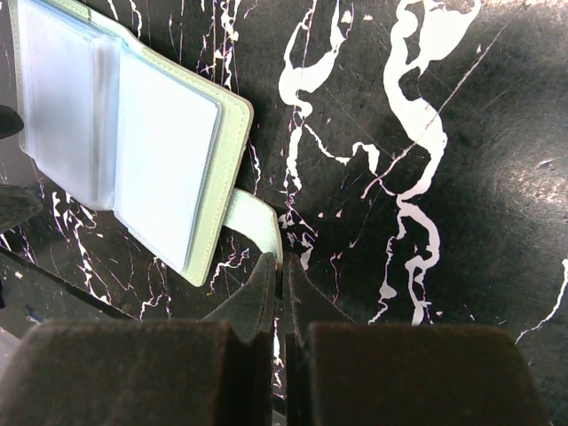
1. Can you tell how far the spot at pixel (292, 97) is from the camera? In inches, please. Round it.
5 in.
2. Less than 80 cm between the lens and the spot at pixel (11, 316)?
Yes.
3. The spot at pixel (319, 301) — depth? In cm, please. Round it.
9 cm.
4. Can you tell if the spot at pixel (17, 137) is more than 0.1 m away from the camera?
Yes.
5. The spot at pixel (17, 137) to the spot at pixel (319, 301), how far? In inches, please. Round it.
10 in.
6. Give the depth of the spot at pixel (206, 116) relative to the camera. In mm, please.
140 mm.
